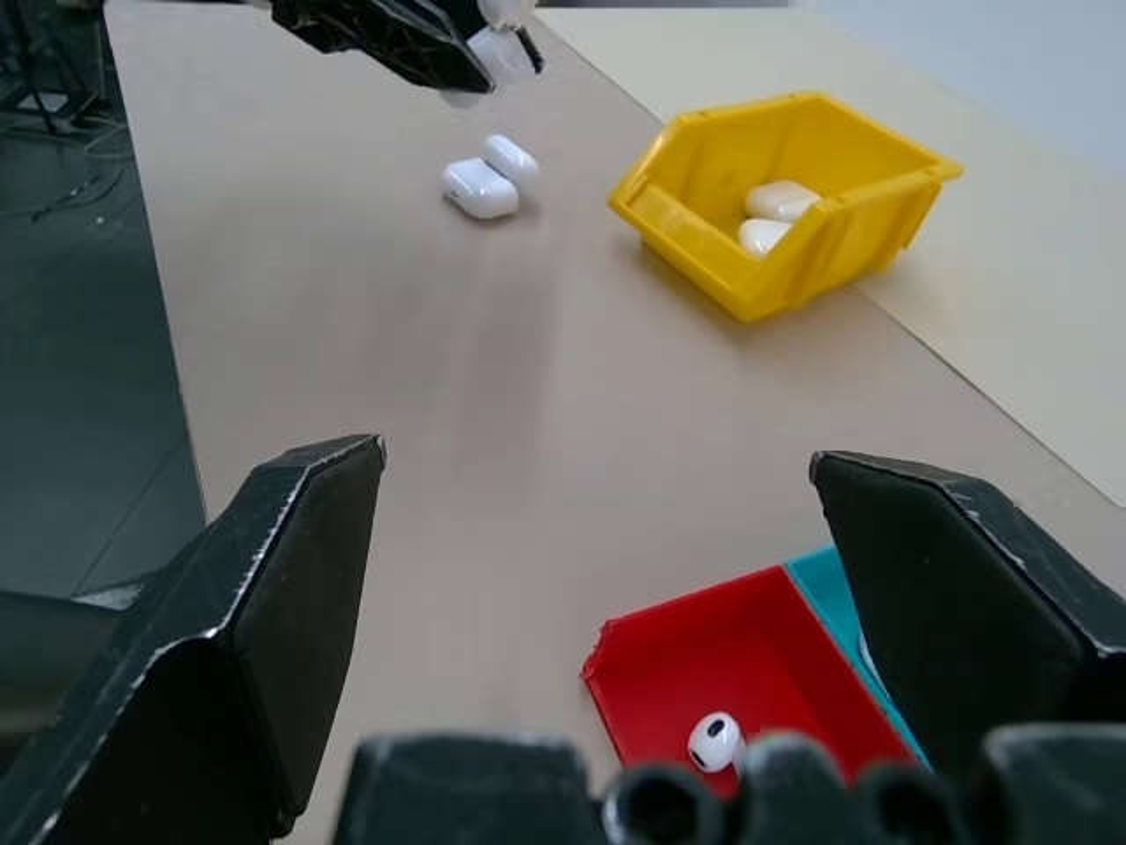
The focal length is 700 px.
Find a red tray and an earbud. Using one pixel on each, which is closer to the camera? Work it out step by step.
Red tray: at (741, 646), depth ≈ 24.6 cm
Earbud: at (716, 738), depth ≈ 21.6 cm
Depths: 21.6 < 24.6
Closer to the camera: earbud
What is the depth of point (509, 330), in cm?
35.1
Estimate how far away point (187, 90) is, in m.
0.489
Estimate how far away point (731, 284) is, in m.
0.357
